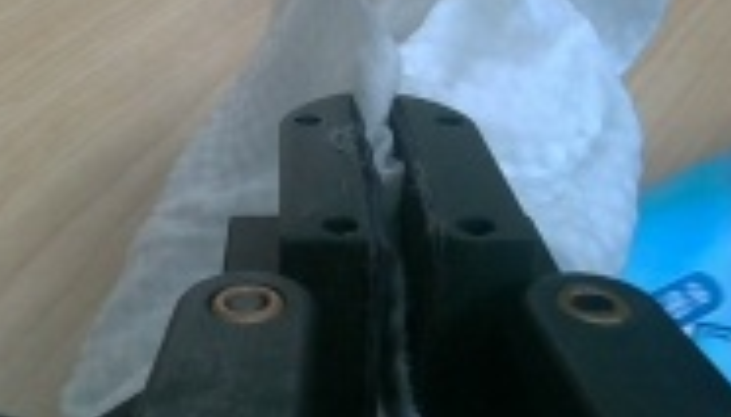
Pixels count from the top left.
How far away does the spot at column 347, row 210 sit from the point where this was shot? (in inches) I'd estimate 3in.
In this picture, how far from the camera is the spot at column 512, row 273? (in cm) Approximately 8cm.
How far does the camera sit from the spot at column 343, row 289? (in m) Approximately 0.08m.
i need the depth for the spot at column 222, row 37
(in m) Estimated at 0.21m.
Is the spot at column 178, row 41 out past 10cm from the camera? yes
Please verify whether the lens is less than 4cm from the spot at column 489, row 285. no
